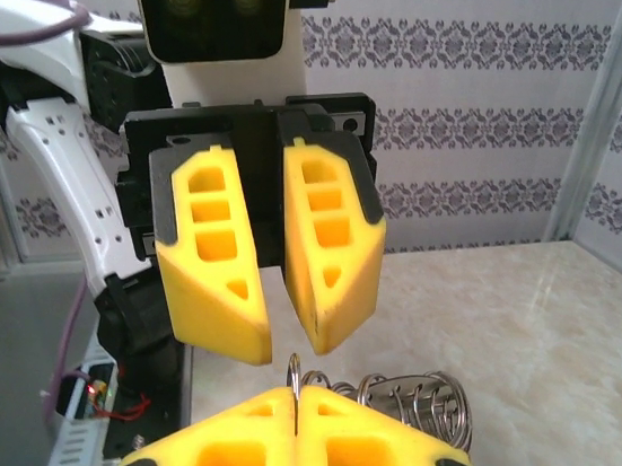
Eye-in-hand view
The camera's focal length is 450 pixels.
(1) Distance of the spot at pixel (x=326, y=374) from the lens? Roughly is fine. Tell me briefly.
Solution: Around 52 cm.
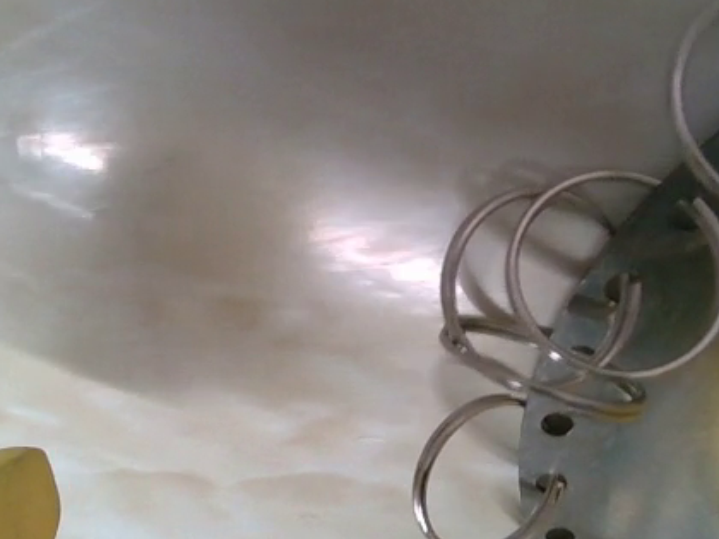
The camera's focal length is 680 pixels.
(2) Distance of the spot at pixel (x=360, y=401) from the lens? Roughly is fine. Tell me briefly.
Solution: Around 10 cm.
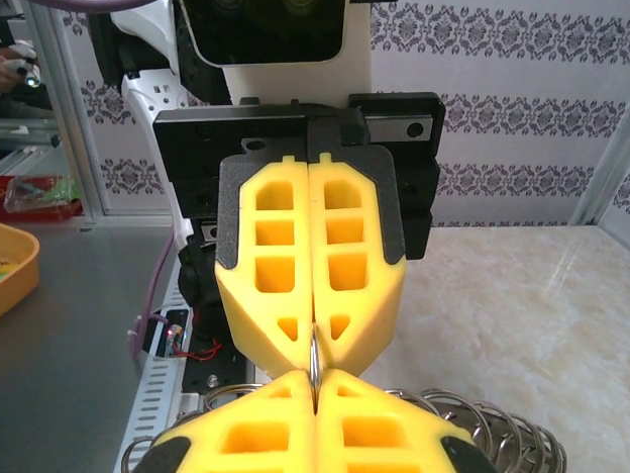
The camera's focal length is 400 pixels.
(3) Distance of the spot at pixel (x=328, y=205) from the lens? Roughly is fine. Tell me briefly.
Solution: Around 12 cm.
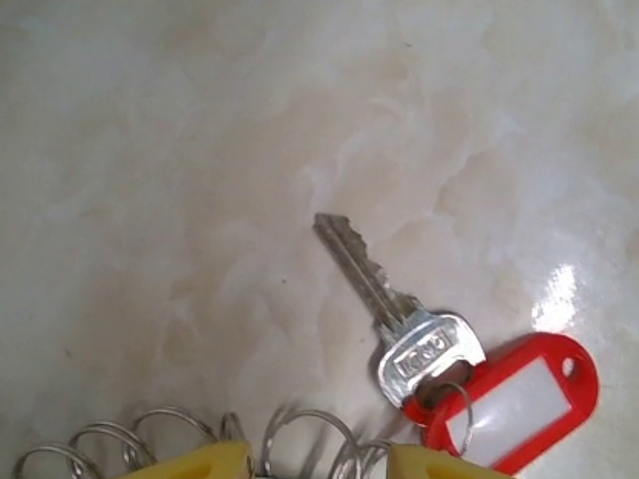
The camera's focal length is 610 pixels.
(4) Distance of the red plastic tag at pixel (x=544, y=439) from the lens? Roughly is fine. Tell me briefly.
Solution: Around 13 cm.
